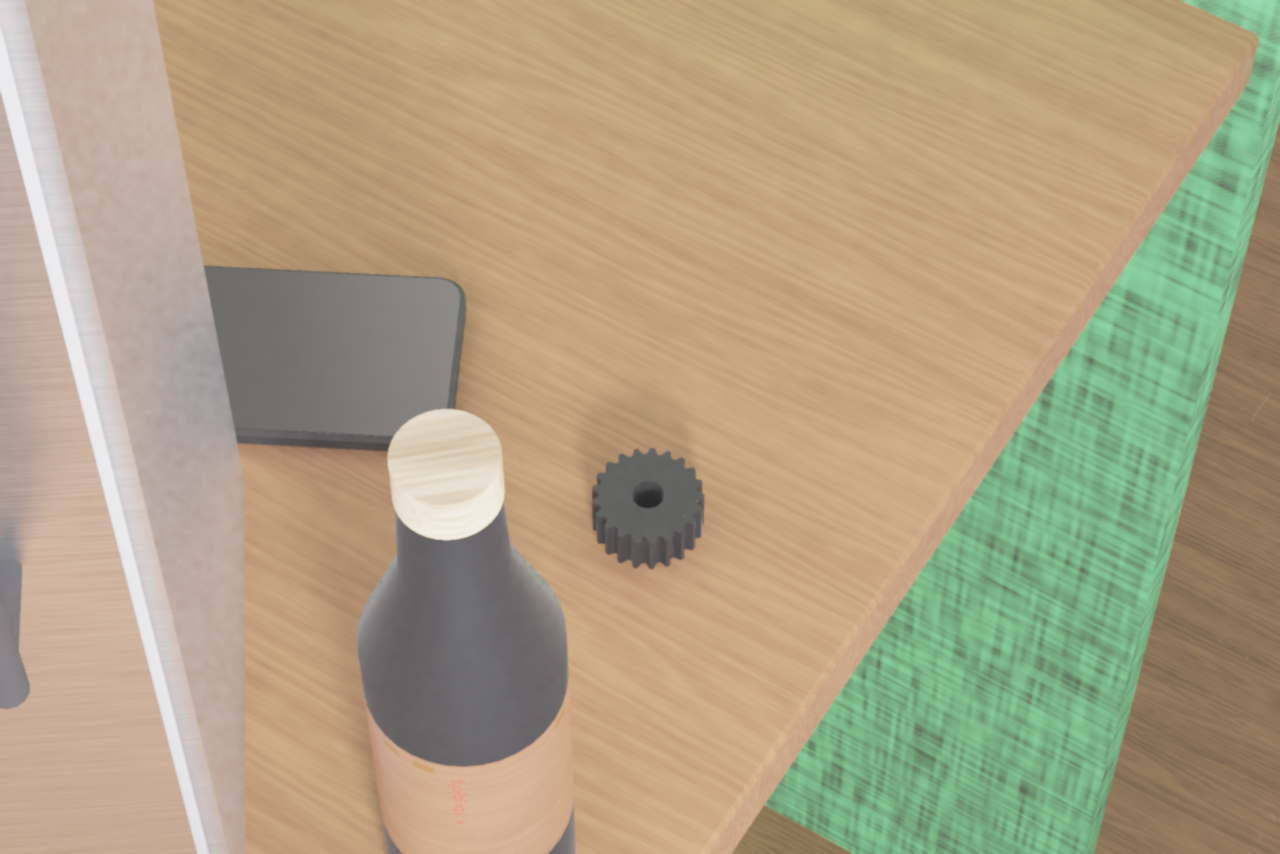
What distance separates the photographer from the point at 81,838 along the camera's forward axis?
0.94m

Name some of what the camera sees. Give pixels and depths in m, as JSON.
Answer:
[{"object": "gear", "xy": [648, 508], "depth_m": 1.113}]

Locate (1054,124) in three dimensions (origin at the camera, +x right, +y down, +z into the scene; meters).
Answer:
(0.155, -0.113, 1.208)

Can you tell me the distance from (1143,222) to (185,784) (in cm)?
45.0

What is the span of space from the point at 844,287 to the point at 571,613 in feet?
0.55

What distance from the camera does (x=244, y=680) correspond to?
1075 mm

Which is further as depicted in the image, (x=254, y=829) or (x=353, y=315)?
(x=353, y=315)

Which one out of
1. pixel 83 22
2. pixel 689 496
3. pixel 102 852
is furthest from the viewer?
pixel 689 496

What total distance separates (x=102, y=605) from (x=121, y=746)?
76mm

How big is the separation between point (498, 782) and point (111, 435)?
19.6 centimetres

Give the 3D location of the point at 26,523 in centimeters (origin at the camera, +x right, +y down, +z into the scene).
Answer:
(-15.2, 2.4, 80.1)

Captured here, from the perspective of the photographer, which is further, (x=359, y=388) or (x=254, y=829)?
(x=359, y=388)

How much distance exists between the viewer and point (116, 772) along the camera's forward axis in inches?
35.85

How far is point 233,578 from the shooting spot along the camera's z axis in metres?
1.06

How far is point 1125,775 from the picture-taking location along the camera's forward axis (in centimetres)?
198.6

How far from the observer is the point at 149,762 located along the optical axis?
0.91 m

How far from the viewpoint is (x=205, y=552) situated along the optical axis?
970 millimetres

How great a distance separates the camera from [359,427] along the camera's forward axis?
112.3cm
